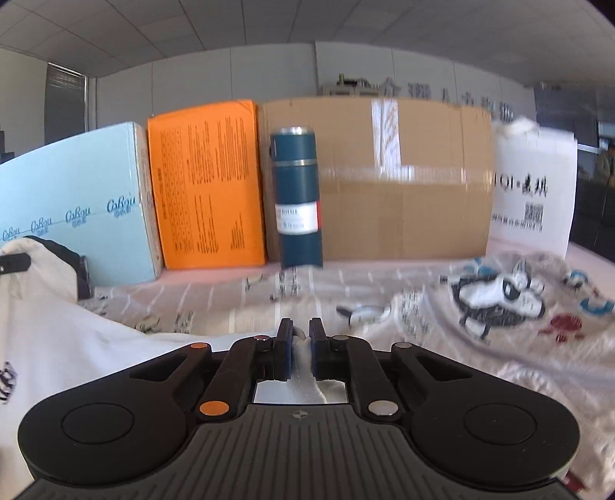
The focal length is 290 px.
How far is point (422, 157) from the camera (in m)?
0.417
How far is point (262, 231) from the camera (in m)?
0.477
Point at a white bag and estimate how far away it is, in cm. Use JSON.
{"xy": [534, 181], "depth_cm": 41.0}
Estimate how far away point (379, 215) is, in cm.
46.0
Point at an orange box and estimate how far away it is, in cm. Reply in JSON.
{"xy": [203, 150], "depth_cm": 43.3}
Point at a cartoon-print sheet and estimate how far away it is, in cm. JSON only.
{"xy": [528, 320], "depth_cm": 25.1}
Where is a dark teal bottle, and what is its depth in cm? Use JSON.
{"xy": [293, 144], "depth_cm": 35.8}
